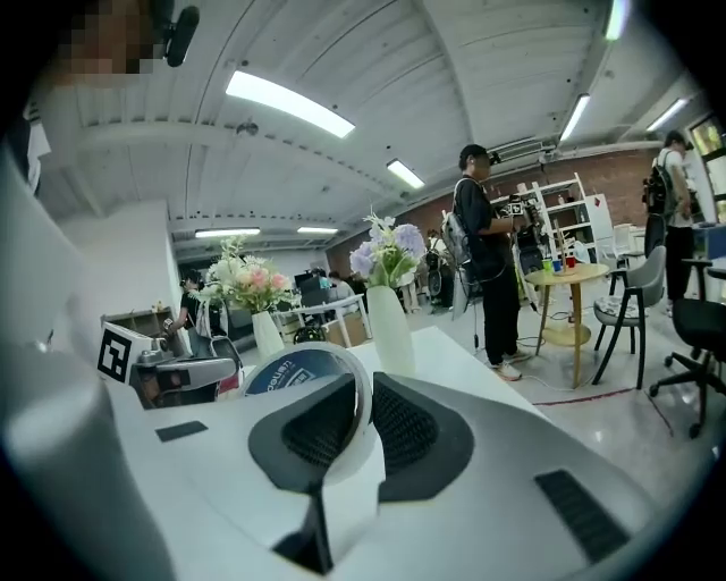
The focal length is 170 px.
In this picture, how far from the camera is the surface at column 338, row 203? 12.2ft.
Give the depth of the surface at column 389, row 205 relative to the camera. 14.6ft.
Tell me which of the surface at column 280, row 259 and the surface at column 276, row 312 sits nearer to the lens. The surface at column 276, row 312.
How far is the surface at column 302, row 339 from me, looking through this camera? 8.4ft.
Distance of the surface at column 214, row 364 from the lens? 0.5ft.
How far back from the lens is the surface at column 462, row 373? 1.0ft.
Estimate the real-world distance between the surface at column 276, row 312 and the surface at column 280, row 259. 5.6ft.
